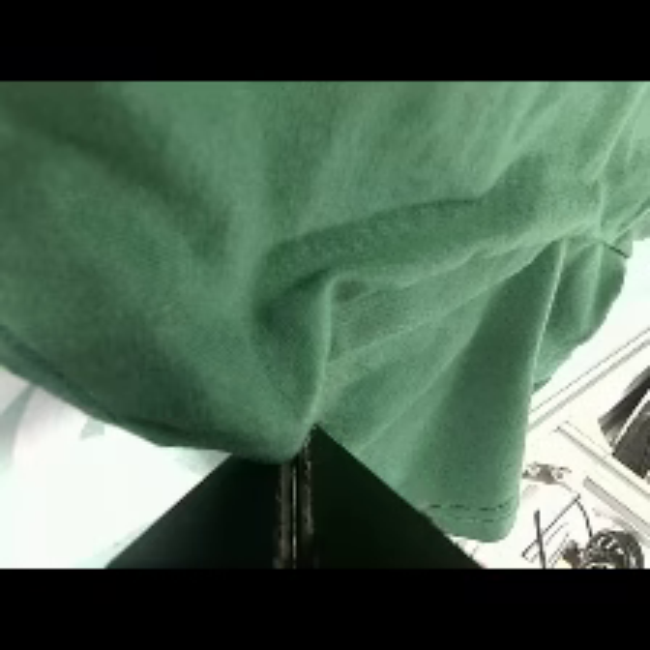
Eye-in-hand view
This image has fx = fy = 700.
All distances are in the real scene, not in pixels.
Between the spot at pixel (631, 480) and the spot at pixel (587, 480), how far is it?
Around 2.1 cm.

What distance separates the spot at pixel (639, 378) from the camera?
Around 55.0 cm.

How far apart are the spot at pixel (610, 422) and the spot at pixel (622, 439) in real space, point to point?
Around 2.0 cm.

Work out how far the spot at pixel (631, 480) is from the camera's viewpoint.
Around 36.3 cm.

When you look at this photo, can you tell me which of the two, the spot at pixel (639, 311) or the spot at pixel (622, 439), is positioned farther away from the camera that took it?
The spot at pixel (622, 439).

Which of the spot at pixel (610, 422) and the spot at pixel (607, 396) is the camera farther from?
The spot at pixel (610, 422).

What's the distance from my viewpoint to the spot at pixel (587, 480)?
Around 36.7 cm.

